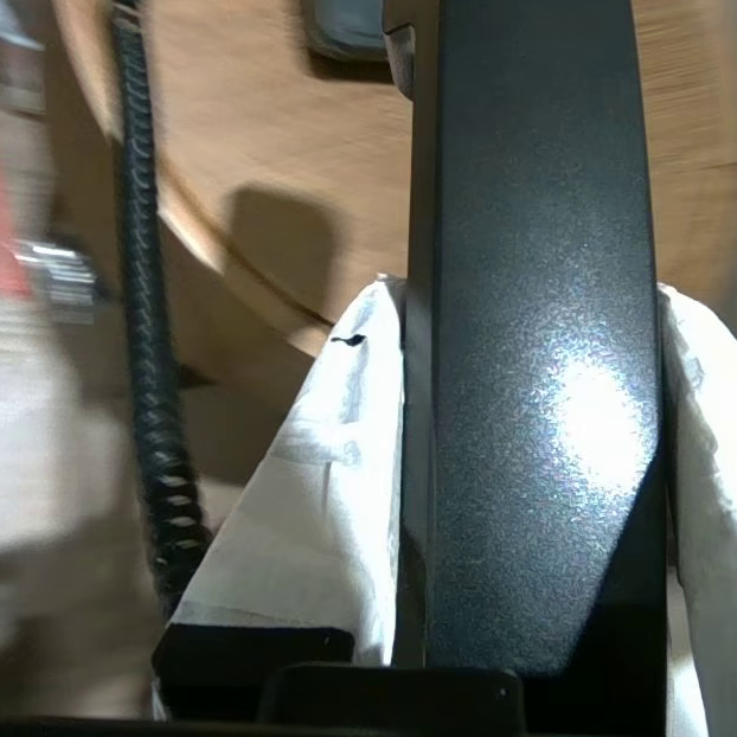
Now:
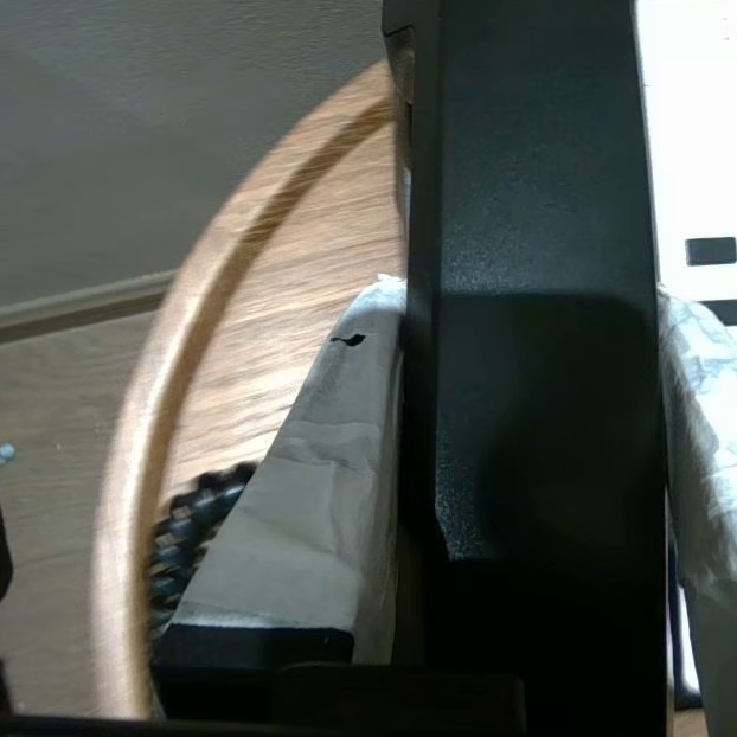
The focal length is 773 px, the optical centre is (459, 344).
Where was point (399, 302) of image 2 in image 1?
on the gripper
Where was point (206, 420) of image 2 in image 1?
out of view
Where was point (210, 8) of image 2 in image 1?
out of view
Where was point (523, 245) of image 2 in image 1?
moved
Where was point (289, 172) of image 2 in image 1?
out of view
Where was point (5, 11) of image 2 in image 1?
out of view
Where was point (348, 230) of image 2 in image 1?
out of view
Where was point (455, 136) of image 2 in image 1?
on the gripper
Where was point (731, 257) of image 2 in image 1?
out of view
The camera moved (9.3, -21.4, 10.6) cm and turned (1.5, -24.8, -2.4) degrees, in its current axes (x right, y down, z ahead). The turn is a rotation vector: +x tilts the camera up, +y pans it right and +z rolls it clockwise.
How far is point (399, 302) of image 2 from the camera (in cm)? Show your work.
Match in image 1: it moves with the camera, so can't triangulate
Depth ~ 11.2 cm
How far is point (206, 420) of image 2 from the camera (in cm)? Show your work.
Match in image 1: out of view, so can't triangulate
Depth ~ 24.5 cm
